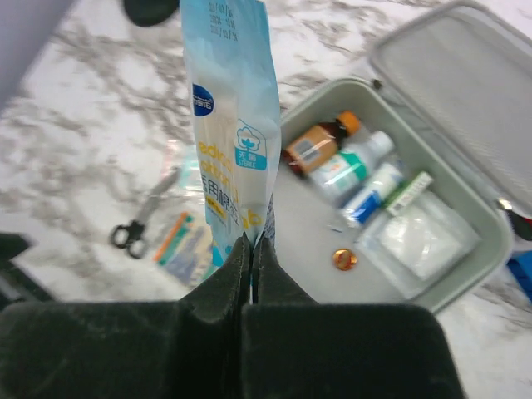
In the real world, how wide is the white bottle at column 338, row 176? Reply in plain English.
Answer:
4.2 centimetres or so.
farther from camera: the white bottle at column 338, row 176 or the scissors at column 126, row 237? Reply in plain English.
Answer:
Probably the scissors.
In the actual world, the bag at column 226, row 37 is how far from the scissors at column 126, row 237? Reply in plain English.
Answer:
Estimated: 41.1 centimetres.
